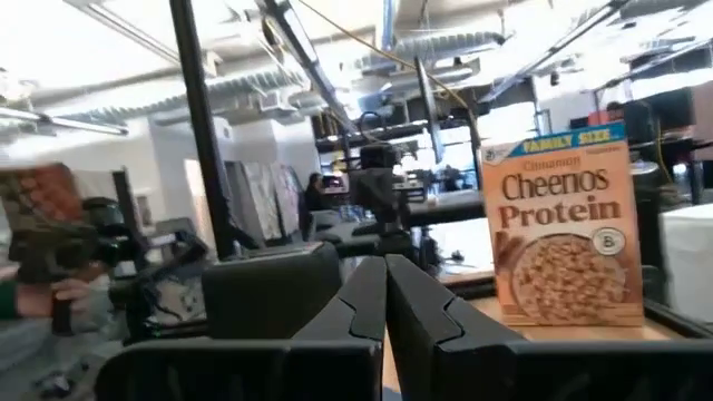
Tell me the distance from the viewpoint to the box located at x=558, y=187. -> In this image, the depth of the box located at x=558, y=187 is roughly 54.9 centimetres.
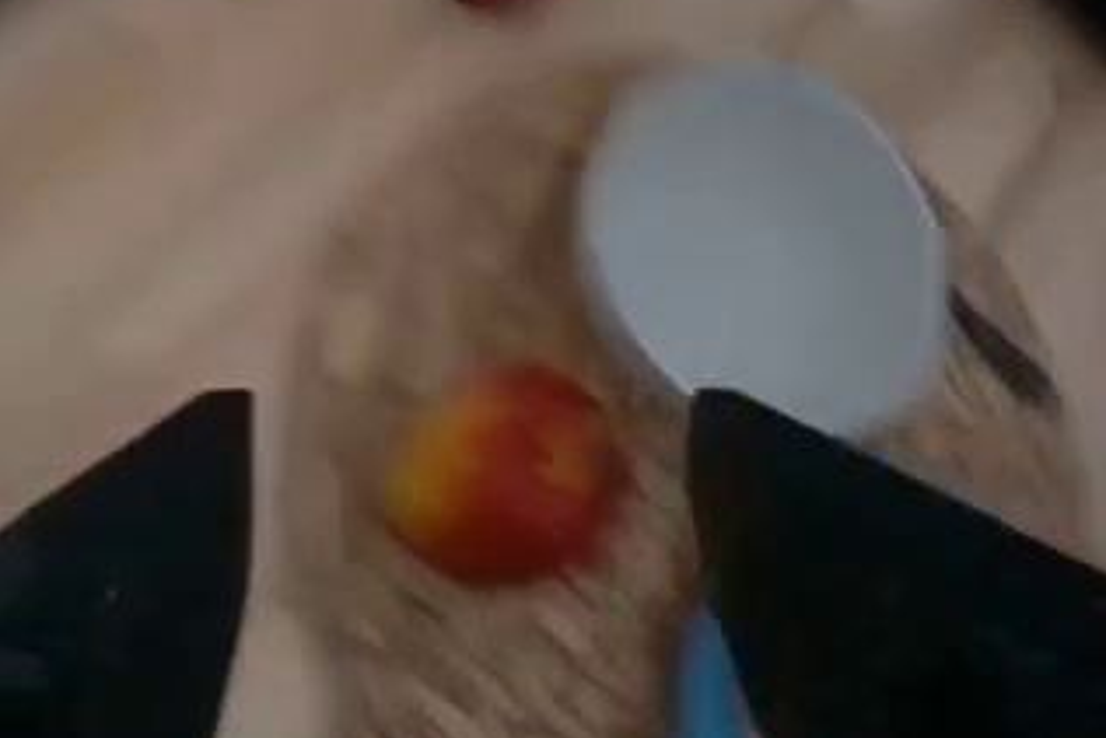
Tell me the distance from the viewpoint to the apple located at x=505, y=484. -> In this image, the depth of the apple located at x=505, y=484 is roughly 36.3 centimetres.
